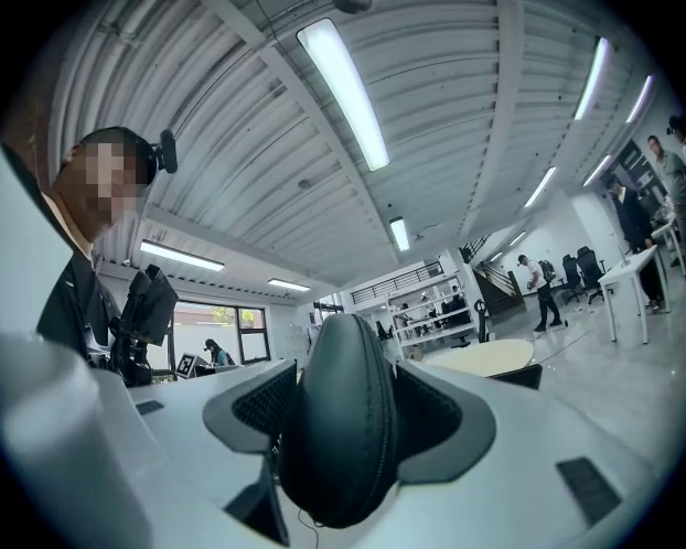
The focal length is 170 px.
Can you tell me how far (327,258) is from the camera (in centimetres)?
355.0

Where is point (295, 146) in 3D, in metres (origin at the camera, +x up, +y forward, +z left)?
(1.176, 1.293, 0.441)

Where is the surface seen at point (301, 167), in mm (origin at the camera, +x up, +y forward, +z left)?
(1095, 1519, 422)

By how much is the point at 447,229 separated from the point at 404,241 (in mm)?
1617

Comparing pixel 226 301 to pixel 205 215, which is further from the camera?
pixel 226 301

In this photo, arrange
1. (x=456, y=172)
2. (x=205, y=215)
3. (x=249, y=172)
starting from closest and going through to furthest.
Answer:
1. (x=249, y=172)
2. (x=205, y=215)
3. (x=456, y=172)

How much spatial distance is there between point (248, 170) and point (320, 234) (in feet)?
4.85

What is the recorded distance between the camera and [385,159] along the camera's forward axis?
1.25m

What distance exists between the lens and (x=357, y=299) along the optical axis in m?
6.43

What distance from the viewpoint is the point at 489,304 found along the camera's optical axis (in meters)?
5.04

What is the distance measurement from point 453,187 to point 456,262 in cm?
219.4

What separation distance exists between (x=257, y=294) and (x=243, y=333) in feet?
3.65

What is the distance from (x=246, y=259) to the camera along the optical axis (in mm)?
2420

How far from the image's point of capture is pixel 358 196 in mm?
2105

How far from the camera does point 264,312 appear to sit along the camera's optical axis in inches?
183.25

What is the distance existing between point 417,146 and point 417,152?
3.56 inches

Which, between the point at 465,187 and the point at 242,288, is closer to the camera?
the point at 465,187

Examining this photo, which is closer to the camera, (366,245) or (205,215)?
(205,215)

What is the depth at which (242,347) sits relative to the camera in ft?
11.88

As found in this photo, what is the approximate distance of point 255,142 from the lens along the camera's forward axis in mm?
1144

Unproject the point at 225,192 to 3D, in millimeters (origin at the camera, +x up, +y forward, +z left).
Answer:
(885, 1485, 1253)

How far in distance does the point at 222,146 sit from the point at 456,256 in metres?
4.83

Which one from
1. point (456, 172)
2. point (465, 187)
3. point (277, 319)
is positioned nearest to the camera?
point (456, 172)
